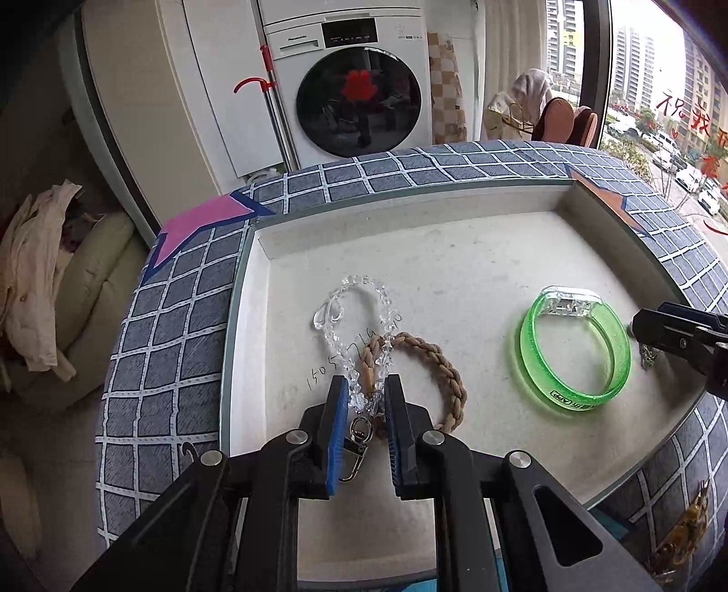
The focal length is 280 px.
Guess how far the spot at pixel (568,242) is from the lens. (in mm) Just the number.

187

Taking the spot at pixel (410,201) as the closer one, how much farther is the spot at pixel (225,209)? (in mm) Just the number.

89

Work out how far the washing machine @ (355,91) is from the camera's viewpoint. (in mm) Just the number.

826

How far is the white tray @ (410,201) from me, looking through this camera? (in mm) Just the number.

194

